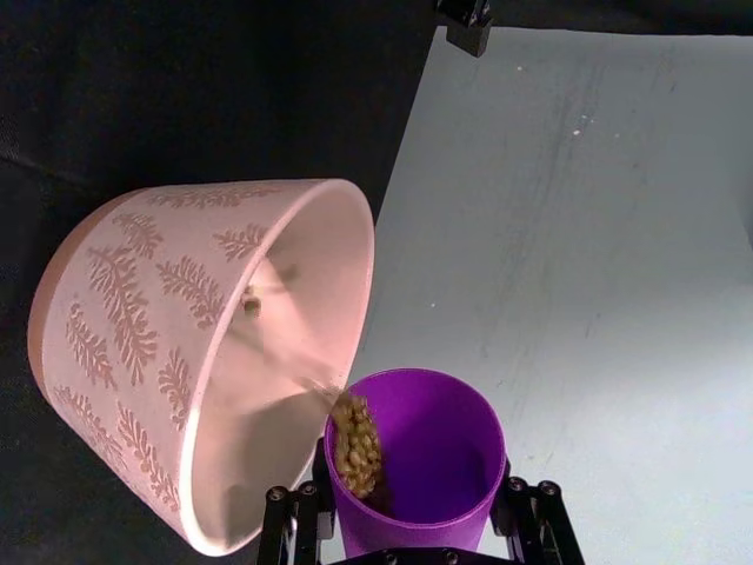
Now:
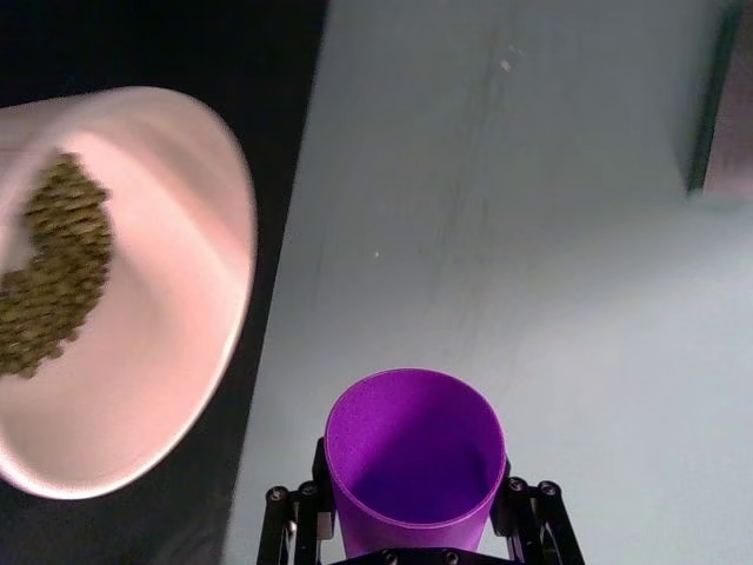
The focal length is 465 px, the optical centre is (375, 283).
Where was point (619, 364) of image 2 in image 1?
[677, 444]
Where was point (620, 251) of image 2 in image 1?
[683, 326]
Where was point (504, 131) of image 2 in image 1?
[569, 197]
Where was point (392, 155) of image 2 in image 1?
[456, 211]
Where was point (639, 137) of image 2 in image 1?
[709, 214]
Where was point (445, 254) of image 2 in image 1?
[501, 312]
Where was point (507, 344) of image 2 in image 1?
[558, 409]
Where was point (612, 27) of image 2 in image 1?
[686, 106]
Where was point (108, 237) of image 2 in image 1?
hidden
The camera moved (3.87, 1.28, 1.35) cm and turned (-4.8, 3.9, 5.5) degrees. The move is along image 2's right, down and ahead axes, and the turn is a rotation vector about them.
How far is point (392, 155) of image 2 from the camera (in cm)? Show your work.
Match in image 1: (456, 211)
Lens distortion: small
With the camera's turn undone = (456, 211) rotated by (4.8, -3.9, -5.5) degrees = (416, 165)
Shift in x = 416 − 392 = 24 px
Pixels from centre = 416 − 375 = 41 px
Depth = (focal length × move right − pixels from centre × move ahead) / shift = (465 × 3.87 − 41 × 1.35) / 24 = (1799.55 − 55.35) / 24 = 1744.2 / 24 = 72.7 cm
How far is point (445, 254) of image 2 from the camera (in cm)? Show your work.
Match in image 1: (501, 312)
Lens distortion: small
With the camera's turn undone = (501, 312) rotated by (4.8, -3.9, -5.5) degrees = (468, 262)
Shift in x = 468 − 445 = 23 px
Pixels from centre = 468 − 375 = 93 px
Depth = (focal length × move right − pixels from centre × move ahead) / shift = (465 × 3.87 − 93 × 1.35) / 23 = (1799.55 − 125.55) / 23 = 1674 / 23 = 72.8 cm
